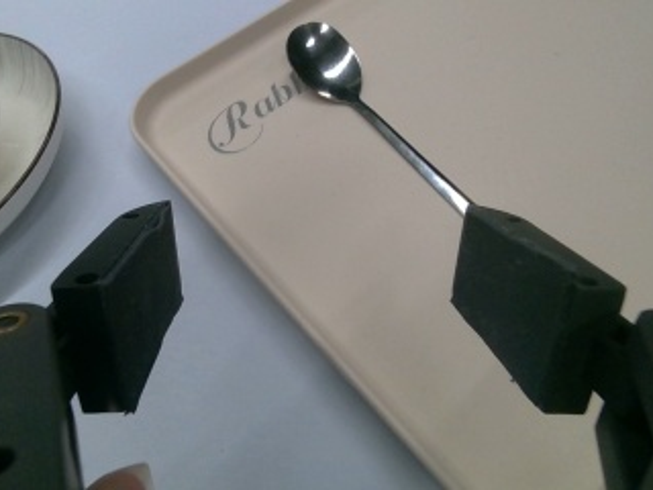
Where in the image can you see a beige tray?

(509, 131)

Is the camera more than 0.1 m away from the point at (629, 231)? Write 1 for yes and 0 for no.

1

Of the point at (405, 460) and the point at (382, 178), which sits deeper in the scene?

The point at (382, 178).

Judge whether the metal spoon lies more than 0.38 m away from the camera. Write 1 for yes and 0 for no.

0

